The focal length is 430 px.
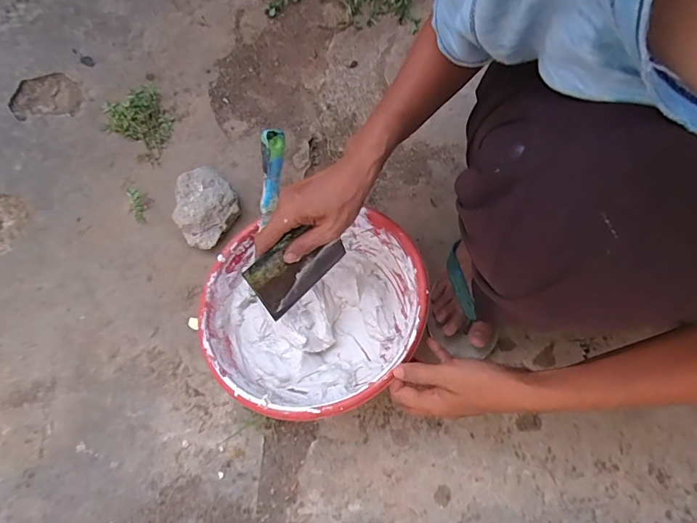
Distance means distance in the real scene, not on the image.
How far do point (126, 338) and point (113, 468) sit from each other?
0.159 m

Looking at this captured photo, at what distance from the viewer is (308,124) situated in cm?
69.0

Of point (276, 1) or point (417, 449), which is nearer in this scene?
point (417, 449)

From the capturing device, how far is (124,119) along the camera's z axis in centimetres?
69.2

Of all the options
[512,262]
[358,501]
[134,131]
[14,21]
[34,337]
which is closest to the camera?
[512,262]

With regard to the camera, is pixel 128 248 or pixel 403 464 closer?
pixel 403 464

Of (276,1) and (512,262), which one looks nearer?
(512,262)

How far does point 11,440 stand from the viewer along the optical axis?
53.9 cm

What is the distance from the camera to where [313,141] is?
2.236 ft

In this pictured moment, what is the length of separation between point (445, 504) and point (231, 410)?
282 millimetres

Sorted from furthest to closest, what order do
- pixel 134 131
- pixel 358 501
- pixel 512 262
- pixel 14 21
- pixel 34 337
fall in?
pixel 14 21, pixel 134 131, pixel 34 337, pixel 358 501, pixel 512 262

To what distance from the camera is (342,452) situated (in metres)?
0.524

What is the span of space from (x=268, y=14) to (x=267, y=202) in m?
0.444

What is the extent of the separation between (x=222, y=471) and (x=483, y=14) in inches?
20.96

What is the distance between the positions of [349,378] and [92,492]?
339 millimetres

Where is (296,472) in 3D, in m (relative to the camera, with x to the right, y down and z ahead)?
(-0.063, 0.254, 0.519)

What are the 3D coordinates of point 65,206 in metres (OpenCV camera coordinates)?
(-0.421, -0.082, 0.640)

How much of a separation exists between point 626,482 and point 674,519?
0.196 feet

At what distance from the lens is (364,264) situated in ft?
1.857

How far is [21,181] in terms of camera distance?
25.84 inches

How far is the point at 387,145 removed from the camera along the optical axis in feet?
1.327

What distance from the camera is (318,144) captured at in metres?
0.681

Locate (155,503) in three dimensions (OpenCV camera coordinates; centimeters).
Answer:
(-22.9, 28.6, 50.9)
